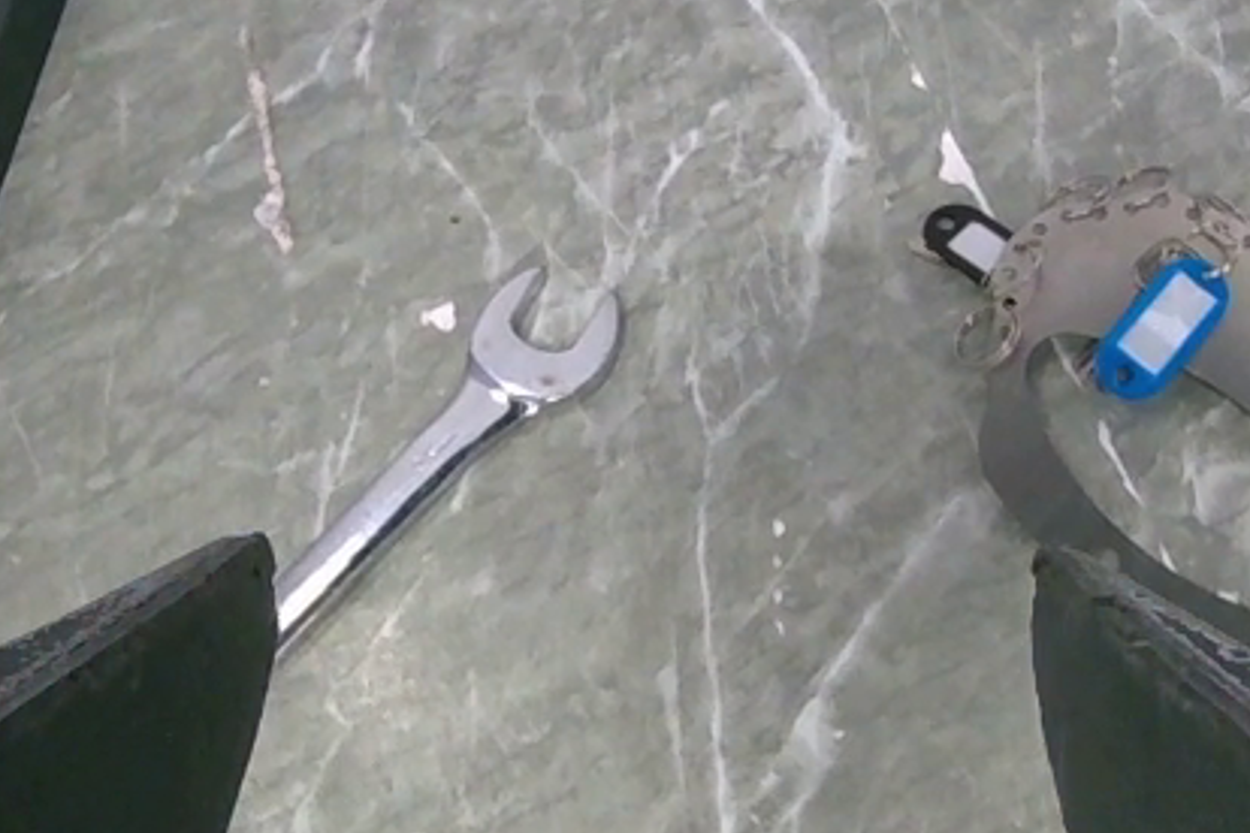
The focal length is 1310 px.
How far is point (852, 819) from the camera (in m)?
0.359
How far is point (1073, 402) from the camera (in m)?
0.396
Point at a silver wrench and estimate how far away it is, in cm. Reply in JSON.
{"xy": [523, 375], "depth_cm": 41.7}
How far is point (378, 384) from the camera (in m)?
0.432
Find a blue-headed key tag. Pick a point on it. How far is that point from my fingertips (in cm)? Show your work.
Where the fingertips would meet: pixel (649, 566), depth: about 14.9 cm
Blue-headed key tag: pixel (1182, 306), depth: about 38.3 cm
Ahead = object depth - fingertip depth = 38.3 - 14.9 = 23.4 cm
Right of the fingertips: about 14.7 cm
Down from the fingertips: about -4.9 cm
Total distance = sqrt(ahead^2 + right^2 + down^2) = sqrt(23.4^2 + 14.7^2 + (-4.9)^2) = 28.1 cm
